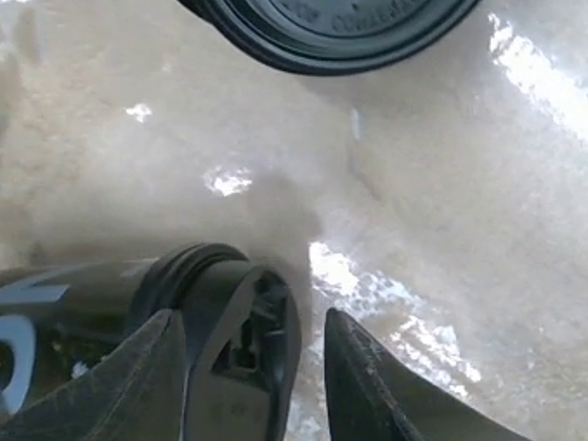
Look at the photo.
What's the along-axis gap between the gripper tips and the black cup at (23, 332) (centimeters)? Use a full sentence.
Along the gripper's pointing direction, the black cup at (23, 332) lies ahead of the fingertips by 2.2 centimetres.
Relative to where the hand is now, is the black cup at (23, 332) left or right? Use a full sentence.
With the gripper as reference, the black cup at (23, 332) sits to the left.
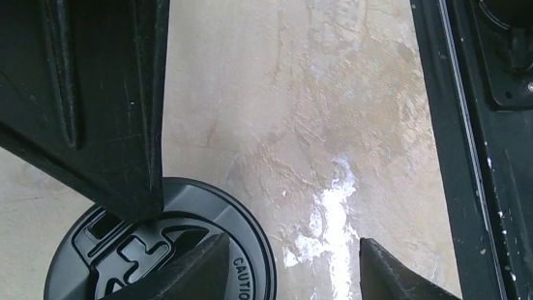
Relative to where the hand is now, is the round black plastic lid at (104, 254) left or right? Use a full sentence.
With the gripper as reference, the round black plastic lid at (104, 254) sits to the left.
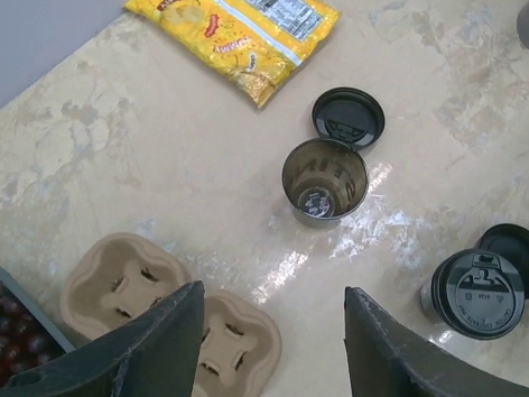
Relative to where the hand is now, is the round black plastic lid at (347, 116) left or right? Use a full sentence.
With the gripper as reference, the round black plastic lid at (347, 116) sits to the right.
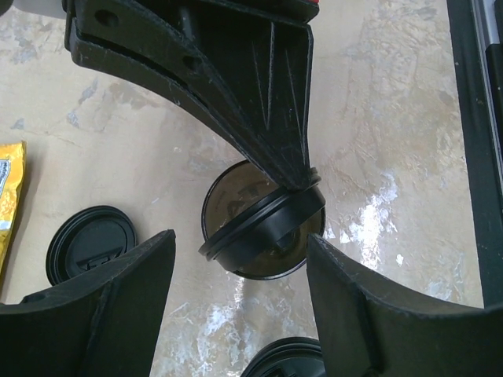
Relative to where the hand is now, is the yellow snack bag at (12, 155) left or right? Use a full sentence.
With the gripper as reference, the yellow snack bag at (12, 155) sits to the left.
